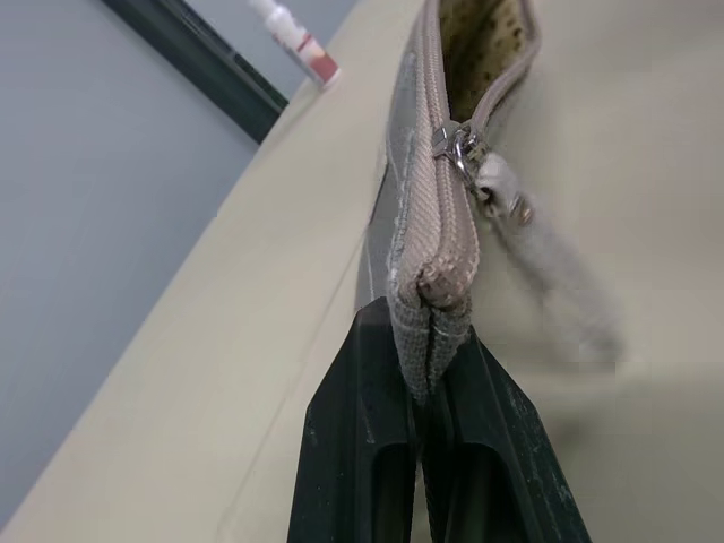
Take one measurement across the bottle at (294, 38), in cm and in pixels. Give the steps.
Real size ~ 3.6 cm
Edge pixels: (284, 48), (305, 29)
Size in pixels = sqrt((305 - 284)**2 + (48 - 29)**2) = 28 px
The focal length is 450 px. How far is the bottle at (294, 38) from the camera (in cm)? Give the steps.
Distance = focal length * real size / size in pixels = 450 * 3.6 / 28 = 57.9 cm
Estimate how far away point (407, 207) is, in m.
0.073
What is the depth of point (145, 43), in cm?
87.0
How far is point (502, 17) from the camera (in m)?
0.146
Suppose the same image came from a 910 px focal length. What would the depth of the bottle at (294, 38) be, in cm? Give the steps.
Distance = focal length * real size / size in pixels = 910 * 3.6 / 28 = 117.0 cm
